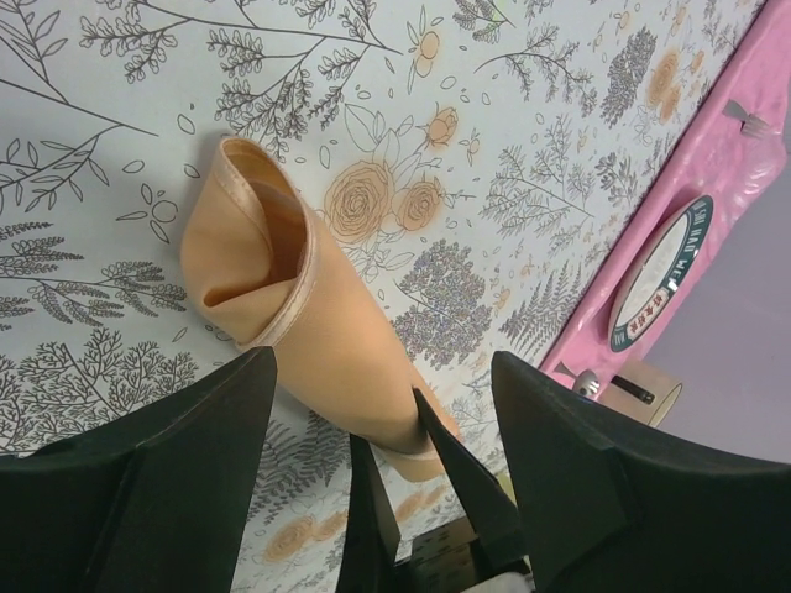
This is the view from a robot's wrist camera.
Q: Which way is the triangular peach-orange cloth napkin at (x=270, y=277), left or right of the gripper jaws?
A: left
Q: Camera-to-triangular peach-orange cloth napkin range?
A: around 0.178 m
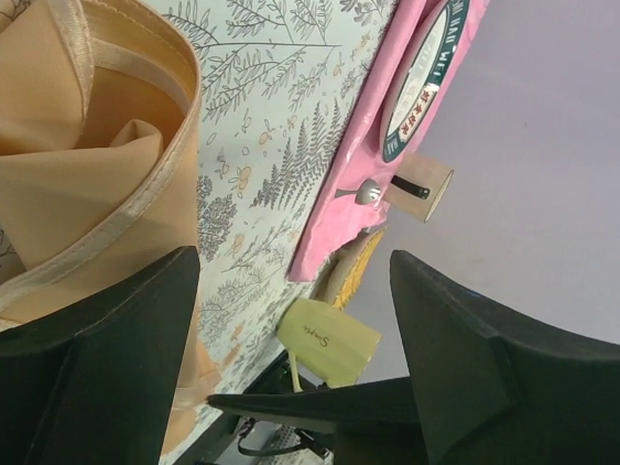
Q: Which way is the pale yellow-green cup, left or right of the gripper jaws?
A: right
Q: Camera-to-triangular peach-orange cloth napkin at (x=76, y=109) range?
A: around 0.120 m
